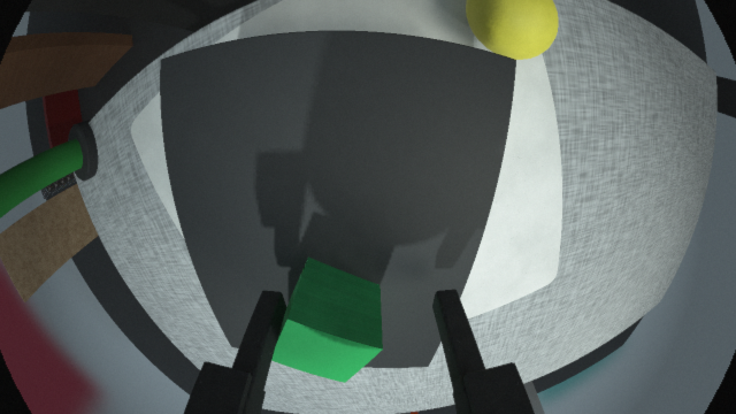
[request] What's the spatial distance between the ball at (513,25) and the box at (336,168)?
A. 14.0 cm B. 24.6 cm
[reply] A
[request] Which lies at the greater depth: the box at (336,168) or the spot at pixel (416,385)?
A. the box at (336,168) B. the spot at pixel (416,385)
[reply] B
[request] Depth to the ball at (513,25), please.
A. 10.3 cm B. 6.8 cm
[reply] A
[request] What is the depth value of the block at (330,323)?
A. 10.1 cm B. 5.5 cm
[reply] A
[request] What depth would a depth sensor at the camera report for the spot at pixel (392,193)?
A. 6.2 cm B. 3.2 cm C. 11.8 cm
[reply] C
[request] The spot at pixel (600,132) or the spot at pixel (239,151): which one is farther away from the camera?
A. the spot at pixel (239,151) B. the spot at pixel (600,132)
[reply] B
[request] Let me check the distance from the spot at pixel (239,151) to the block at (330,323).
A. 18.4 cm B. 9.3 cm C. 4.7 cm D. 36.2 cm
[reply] B
